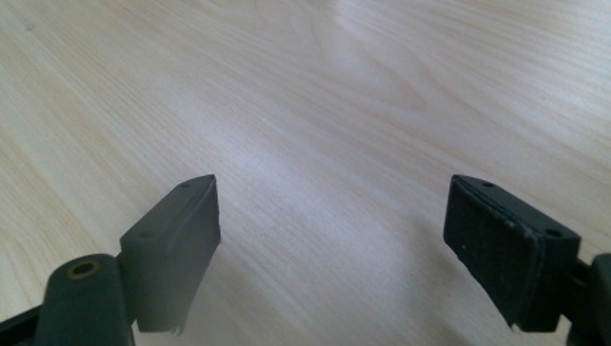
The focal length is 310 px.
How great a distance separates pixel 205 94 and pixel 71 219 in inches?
3.06

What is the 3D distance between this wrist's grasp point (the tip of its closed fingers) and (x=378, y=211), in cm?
2.4

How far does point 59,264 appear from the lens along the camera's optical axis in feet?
0.39

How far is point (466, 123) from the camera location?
0.14m

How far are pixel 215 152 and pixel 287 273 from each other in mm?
61

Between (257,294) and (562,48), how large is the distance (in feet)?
0.61

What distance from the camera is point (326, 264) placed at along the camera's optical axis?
0.375 feet

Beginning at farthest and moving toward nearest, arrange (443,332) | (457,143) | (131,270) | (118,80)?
(118,80)
(457,143)
(443,332)
(131,270)

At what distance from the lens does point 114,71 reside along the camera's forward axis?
0.529 feet

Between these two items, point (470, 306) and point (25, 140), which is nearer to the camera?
point (470, 306)

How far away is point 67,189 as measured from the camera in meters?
0.13

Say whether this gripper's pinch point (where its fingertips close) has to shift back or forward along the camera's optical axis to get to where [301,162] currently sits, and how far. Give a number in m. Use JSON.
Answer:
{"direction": "forward", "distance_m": 0.020}

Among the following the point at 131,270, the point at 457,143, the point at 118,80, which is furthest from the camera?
the point at 118,80

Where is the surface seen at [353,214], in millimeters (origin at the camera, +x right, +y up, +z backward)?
(19, -16, -122)

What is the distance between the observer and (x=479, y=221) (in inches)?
3.09

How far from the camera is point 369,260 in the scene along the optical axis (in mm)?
115

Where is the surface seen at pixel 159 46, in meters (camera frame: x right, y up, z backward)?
(-0.079, 0.068, -0.168)

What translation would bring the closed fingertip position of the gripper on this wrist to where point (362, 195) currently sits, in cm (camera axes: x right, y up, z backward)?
(1.4, -0.3, -1.3)

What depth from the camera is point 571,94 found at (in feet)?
0.47

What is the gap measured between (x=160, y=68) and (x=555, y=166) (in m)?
0.19

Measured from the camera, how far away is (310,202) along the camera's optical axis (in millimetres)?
125

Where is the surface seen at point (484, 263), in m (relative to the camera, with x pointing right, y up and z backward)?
(0.045, -0.023, -0.077)

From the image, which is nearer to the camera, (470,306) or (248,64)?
(470,306)

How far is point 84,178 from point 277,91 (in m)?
0.09

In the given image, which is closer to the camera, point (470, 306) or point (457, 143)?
point (470, 306)

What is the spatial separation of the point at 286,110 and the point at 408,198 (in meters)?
0.07

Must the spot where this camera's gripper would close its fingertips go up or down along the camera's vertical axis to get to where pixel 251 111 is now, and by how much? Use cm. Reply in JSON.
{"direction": "up", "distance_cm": 3.5}
